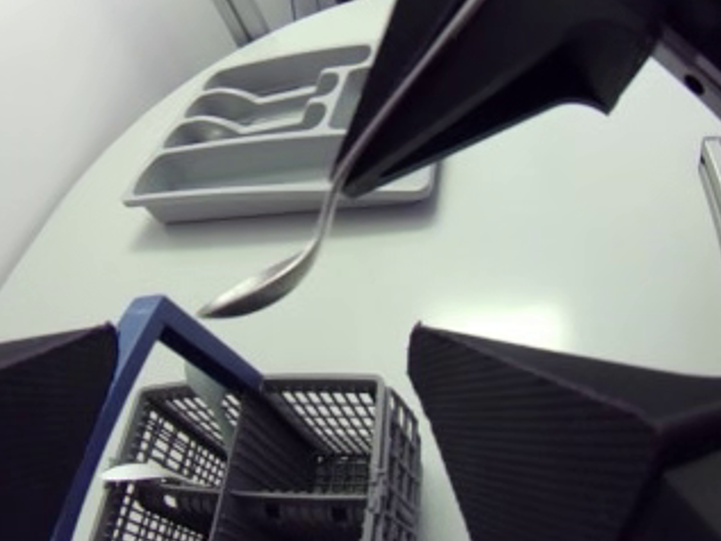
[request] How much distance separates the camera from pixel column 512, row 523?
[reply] 0.075 meters
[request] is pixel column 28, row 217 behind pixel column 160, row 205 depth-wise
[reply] Yes
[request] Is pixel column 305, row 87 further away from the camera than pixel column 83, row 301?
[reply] Yes
